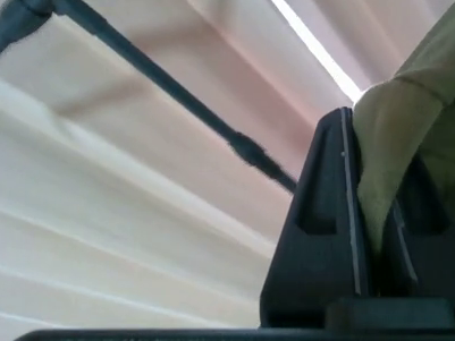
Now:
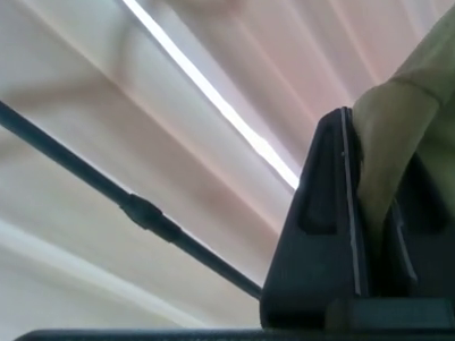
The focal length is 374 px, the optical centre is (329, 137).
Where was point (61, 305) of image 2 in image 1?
[173, 230]
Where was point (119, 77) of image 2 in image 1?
[218, 20]
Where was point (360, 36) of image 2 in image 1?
out of view
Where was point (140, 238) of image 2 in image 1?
[237, 176]
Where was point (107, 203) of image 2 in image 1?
[209, 142]
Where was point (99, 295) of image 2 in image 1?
[202, 224]
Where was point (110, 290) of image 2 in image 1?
[212, 221]
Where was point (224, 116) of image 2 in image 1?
[316, 58]
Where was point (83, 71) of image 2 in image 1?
[187, 15]
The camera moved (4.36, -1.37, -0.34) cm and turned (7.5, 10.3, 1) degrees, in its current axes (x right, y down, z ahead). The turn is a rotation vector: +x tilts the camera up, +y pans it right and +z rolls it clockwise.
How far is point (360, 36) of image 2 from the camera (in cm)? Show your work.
Match in image 1: out of view, so can't triangulate
Estimated depth ≈ 76.3 cm
